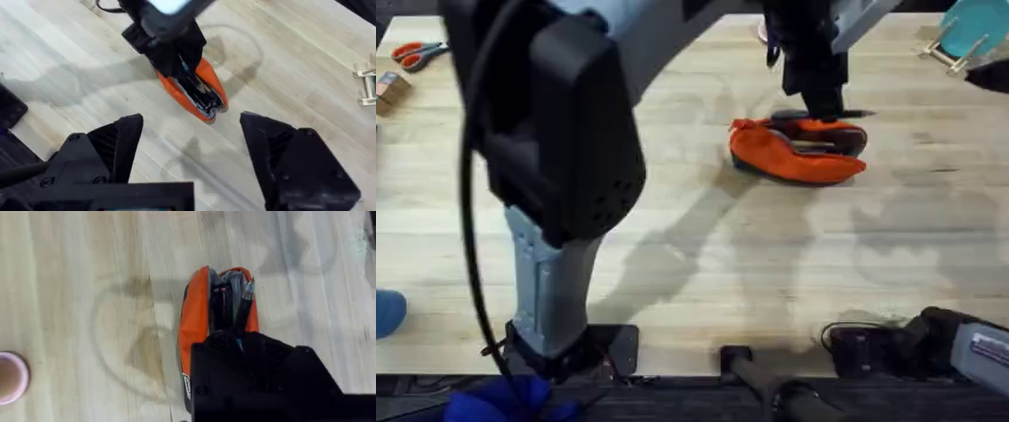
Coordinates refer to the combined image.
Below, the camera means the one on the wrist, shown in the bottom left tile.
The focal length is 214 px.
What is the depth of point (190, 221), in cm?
35.5
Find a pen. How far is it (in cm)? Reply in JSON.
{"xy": [245, 303], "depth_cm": 19.0}
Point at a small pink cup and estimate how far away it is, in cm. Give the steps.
Location: (9, 378)
Edges: (15, 352), (15, 400)
Size in pixels = 400 - 352 = 48 px
Real size: about 7.3 cm
Depth = focal length * real size / size in pixels = 214 * 7.3 / 48 = 32.5 cm
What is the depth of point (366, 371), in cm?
35.0
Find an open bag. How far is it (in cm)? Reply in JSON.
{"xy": [197, 330], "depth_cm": 26.5}
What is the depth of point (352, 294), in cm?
35.4
